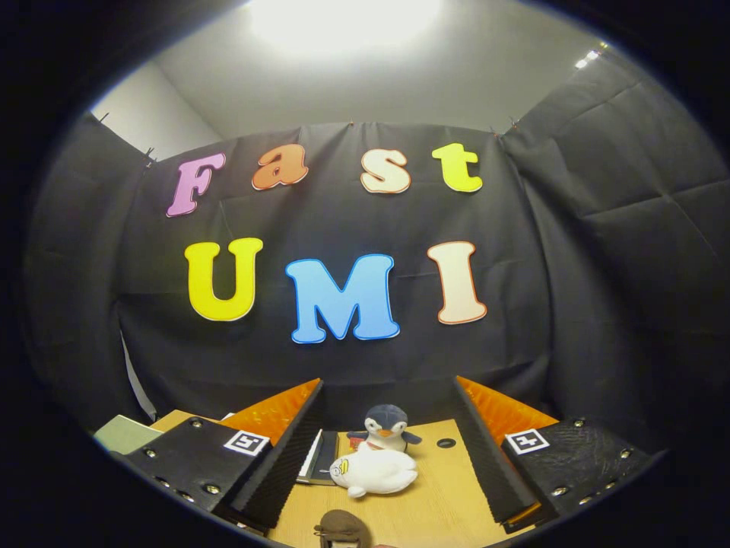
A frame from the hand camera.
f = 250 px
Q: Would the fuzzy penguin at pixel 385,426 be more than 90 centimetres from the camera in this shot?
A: No
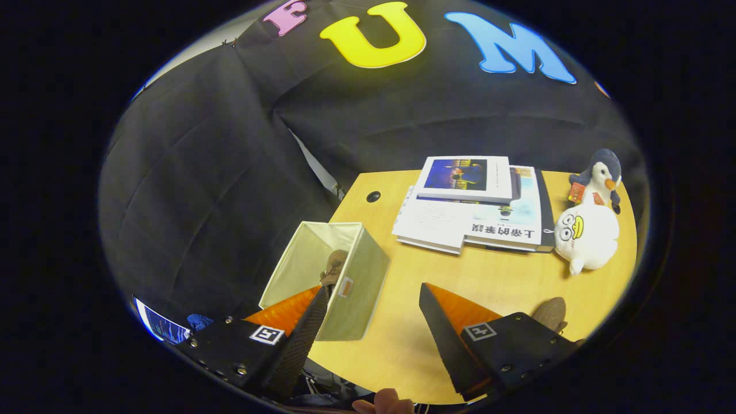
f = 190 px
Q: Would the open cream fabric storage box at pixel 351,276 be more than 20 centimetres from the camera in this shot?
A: Yes
